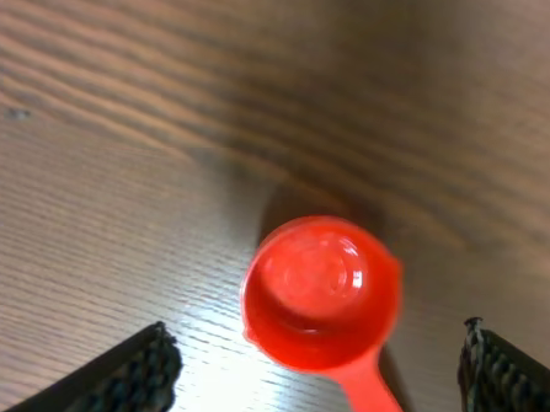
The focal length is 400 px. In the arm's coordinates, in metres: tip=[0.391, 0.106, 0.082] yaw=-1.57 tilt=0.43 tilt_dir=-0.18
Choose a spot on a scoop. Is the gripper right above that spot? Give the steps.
Scoop: at (322, 278)
Going straight down, the gripper lands at: (303, 279)
Offset right in the picture ≈ 0.009 m
Offset up in the picture ≈ 0.001 m
Picture right, in the arm's axes = (cos(yaw), sin(yaw)) = (cos(-1.57), sin(-1.57)) = (0.001, -1.000)
Picture up, in the arm's axes = (-sin(yaw), cos(yaw)) = (1.000, 0.001)
Move = offset right * picture right + offset up * picture up = 0.009 * (0.001, -1.000) + 0.001 * (1.000, 0.001) = (0.001, -0.009) m
New position = tip + move = (0.391, 0.106) + (0.001, -0.009) = (0.392, 0.097) m
Distance to move = sqrt(0.001^2 + (-0.009)^2) = 0.009 m
Lined up (within 0.02 m)? 0.009 < 0.02, so yes
